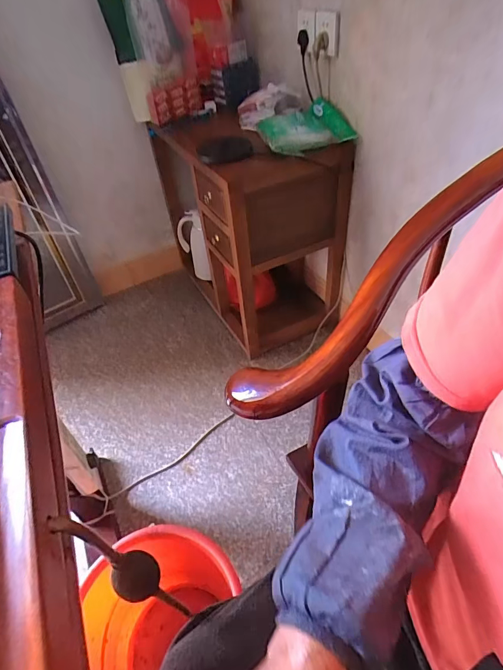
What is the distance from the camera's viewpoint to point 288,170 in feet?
3.104

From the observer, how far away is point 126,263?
1686 millimetres

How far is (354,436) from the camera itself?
318mm

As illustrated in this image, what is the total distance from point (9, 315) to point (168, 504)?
803 millimetres

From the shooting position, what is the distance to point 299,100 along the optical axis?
118.6cm

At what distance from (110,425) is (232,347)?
488 millimetres

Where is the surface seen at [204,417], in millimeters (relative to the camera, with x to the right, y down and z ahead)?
(-150, 262, 1245)

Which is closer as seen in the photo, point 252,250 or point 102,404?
point 252,250

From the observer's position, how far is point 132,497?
106.6 cm

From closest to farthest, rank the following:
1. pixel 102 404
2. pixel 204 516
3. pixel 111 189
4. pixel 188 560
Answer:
pixel 188 560
pixel 204 516
pixel 102 404
pixel 111 189

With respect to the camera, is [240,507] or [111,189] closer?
[240,507]

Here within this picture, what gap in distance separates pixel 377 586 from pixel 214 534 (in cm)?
83.3

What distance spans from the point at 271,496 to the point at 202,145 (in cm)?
96.2

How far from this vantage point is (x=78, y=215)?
146.2 centimetres

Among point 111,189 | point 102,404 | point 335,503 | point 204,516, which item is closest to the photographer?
point 335,503

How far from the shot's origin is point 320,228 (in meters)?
1.098

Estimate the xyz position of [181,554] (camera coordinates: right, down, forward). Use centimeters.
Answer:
(-14.5, 45.6, 81.8)

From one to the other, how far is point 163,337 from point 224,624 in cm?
117.8

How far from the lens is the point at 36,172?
4.372 ft

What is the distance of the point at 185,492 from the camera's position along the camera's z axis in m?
1.067

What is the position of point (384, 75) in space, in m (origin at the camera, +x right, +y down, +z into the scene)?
(0.302, -0.588, 0.891)

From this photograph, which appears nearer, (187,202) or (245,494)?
(245,494)

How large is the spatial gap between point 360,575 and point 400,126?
94.3 centimetres
